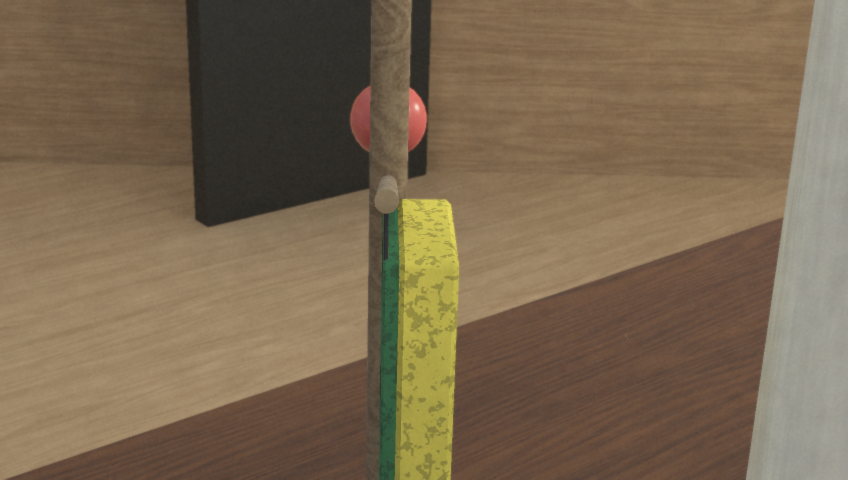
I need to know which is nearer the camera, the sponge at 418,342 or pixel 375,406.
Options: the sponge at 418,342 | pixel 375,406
the sponge at 418,342
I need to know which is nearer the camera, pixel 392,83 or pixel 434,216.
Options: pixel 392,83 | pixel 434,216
pixel 434,216
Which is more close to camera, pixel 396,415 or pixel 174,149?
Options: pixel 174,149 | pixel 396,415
pixel 396,415
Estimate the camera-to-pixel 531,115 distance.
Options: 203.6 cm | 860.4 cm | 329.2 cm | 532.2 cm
329.2 cm
